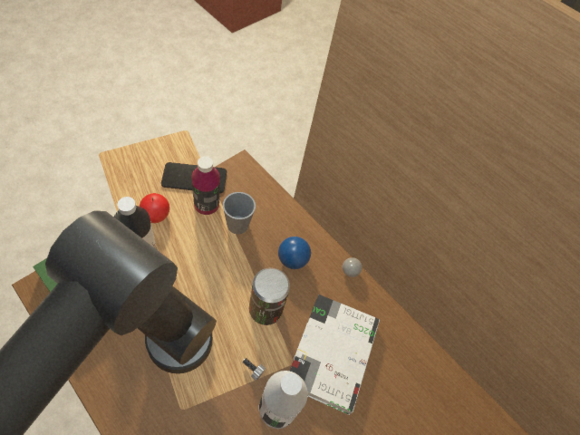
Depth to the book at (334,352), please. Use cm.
86.8 centimeters
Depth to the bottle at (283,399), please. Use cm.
68.6 centimeters
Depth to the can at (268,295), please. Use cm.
80.8 centimeters
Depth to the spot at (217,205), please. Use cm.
101.7 centimeters
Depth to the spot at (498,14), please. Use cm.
77.2 centimeters
